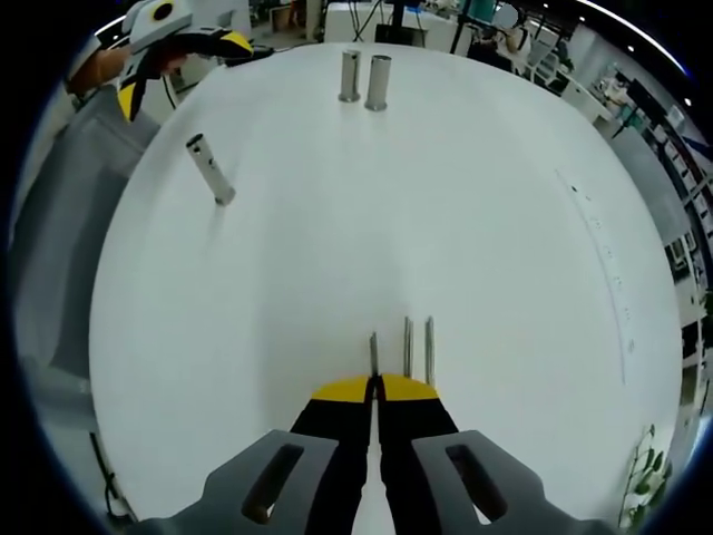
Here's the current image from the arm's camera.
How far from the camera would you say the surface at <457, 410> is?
11.8 centimetres.
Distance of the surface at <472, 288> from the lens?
14.7 centimetres.
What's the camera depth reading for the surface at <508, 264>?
15.7 centimetres.
